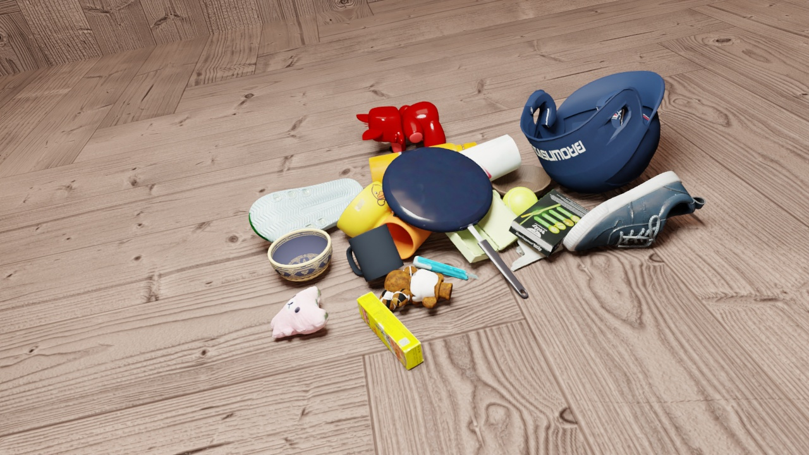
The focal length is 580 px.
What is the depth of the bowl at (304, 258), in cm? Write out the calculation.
Opposite edges: (267, 255), (331, 255)
True size across the view ≈ 11.5 cm
Size in pixels = 331 − 267 = 64 px
Depth = focal length × true size ÷ size in pixels = 580 × 11.5 ÷ 64 = 104.2 cm
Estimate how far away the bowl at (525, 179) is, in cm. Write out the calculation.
Opposite edges: (492, 181), (551, 180)
True size across the view ≈ 11.8 cm
Size in pixels = √((551 − 492)² + (181 − 180)²) = 59 px
Depth = focal length × true size ÷ size in pixels = 580 × 11.8 ÷ 59 = 116.0 cm
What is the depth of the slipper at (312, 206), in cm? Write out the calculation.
Opposite edges: (248, 215), (362, 189)
True size across the view ≈ 22.9 cm
Size in pixels = √((362 − 248)² + (215 − 189)²) = 117 px
Depth = focal length × true size ÷ size in pixels = 580 × 22.9 ÷ 117 = 113.5 cm
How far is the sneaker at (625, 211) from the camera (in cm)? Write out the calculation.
Opposite edges: (570, 251), (689, 192)
True size across the view ≈ 22.0 cm
Size in pixels = √((689 − 570)² + (251 − 192)²) = 133 px
Depth = focal length × true size ÷ size in pixels = 580 × 22.0 ÷ 133 = 95.9 cm
